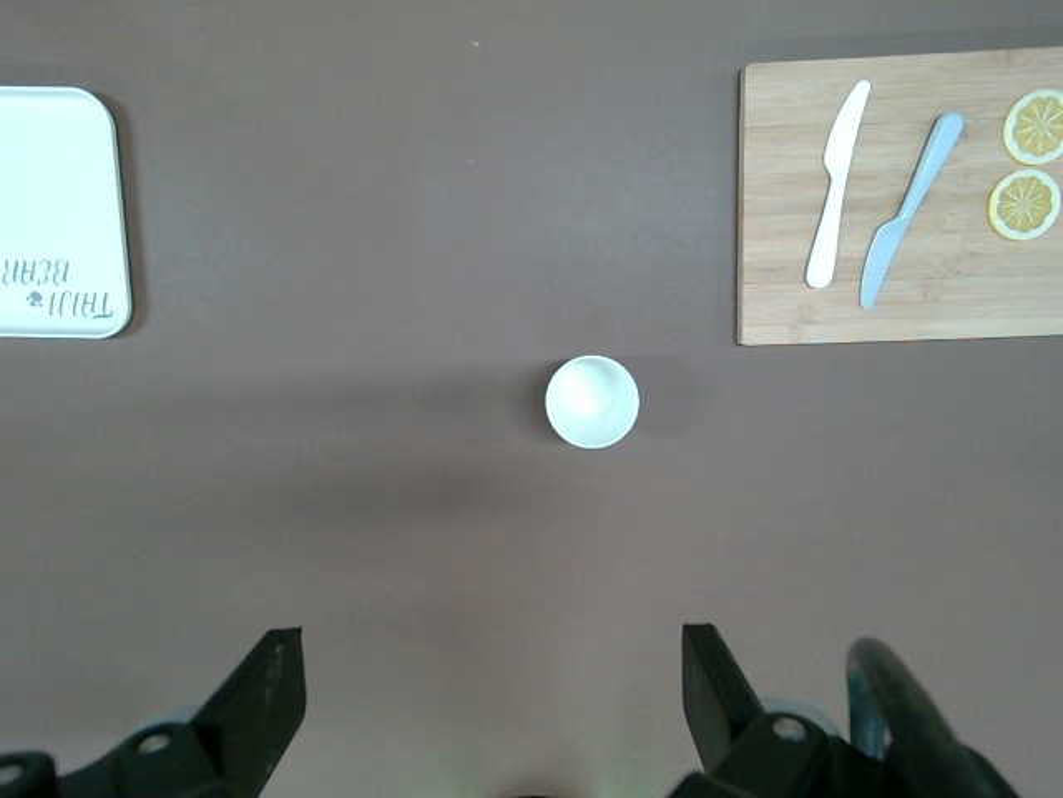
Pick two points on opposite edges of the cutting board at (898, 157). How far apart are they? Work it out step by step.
True size: about 24.1 cm
Endpoints: (896, 57), (904, 339)
Size in the image = sqrt((904 - 896)^2 + (339 - 57)^2) = 282 px
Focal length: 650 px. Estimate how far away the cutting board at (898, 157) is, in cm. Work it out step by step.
Depth = focal length * true size / size in the image = 650 * 24.1 / 282 = 55.5 cm
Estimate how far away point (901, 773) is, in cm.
9.3
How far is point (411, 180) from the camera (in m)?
0.578
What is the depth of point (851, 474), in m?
0.613
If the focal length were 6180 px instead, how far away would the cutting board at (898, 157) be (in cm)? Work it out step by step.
Depth = focal length * true size / size in the image = 6180 * 24.1 / 282 = 528.1 cm
